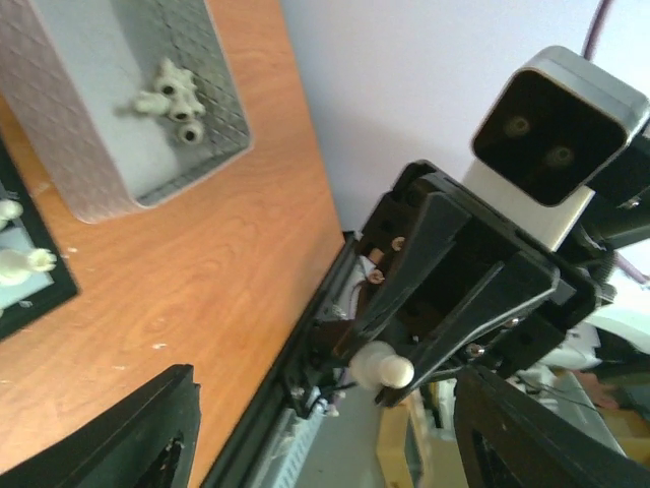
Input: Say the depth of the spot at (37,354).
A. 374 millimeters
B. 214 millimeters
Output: B.
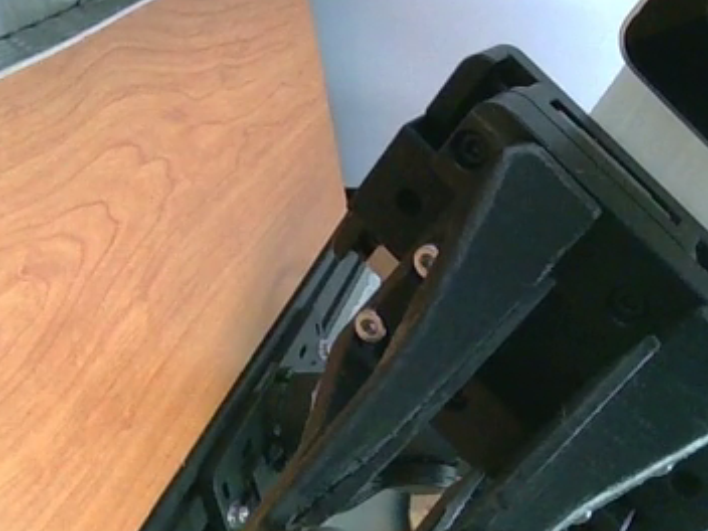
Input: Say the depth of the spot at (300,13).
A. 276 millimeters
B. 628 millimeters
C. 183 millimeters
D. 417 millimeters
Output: B.
